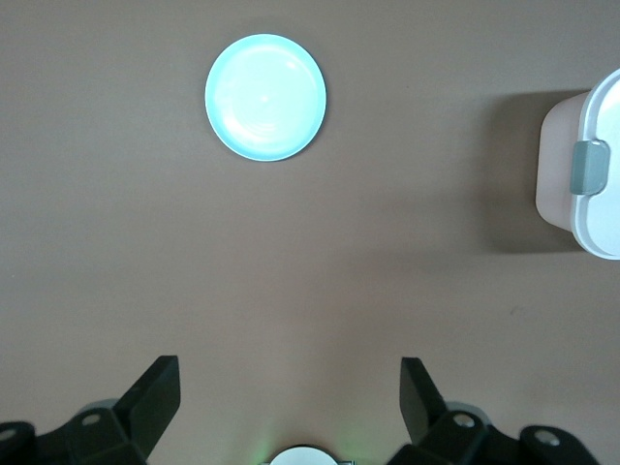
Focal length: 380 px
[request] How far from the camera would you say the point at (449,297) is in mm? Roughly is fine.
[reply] 649
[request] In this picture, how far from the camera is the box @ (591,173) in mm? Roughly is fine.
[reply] 450
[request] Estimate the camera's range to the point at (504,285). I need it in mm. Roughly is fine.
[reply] 643
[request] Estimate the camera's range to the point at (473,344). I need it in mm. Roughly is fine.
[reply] 666
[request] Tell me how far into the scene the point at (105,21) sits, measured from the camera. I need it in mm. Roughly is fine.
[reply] 570
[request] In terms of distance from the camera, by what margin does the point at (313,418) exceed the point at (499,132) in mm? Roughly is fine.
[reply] 110
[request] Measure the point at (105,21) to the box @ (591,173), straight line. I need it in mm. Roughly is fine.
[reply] 713
